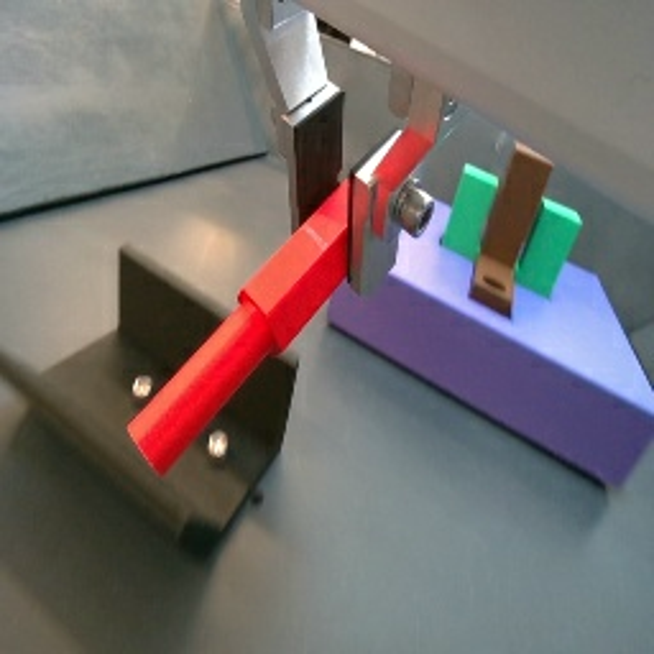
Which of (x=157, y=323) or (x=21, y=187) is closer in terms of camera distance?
(x=157, y=323)

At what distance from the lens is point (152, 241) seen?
13.81 inches

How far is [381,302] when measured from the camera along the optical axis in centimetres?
30.6

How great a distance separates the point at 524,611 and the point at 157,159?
0.45 m

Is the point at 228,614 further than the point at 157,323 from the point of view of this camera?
No

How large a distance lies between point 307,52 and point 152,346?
0.562 ft

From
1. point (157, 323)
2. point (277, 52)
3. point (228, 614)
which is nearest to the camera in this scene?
point (277, 52)

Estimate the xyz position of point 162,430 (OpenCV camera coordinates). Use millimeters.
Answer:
(-41, 20, 104)

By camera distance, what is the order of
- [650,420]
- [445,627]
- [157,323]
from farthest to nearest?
[650,420] > [157,323] > [445,627]

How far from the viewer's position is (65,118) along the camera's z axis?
14.42 inches

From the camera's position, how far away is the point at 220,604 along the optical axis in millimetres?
162

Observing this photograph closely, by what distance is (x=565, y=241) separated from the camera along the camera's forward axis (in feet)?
1.09

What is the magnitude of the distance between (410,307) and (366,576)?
0.15 meters

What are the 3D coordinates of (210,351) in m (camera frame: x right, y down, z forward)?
(-0.031, 0.005, 0.112)

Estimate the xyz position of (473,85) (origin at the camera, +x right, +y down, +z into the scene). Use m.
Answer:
(0.024, -0.028, 0.061)

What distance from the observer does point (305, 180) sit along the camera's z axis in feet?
0.42

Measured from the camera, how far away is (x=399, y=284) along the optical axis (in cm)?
29.6

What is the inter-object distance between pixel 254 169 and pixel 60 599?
48.7cm

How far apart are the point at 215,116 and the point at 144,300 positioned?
0.38 meters

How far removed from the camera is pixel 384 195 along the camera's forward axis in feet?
0.35

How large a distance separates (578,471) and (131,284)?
31.8cm

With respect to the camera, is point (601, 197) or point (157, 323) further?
point (601, 197)

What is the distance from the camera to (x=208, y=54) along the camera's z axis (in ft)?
1.87
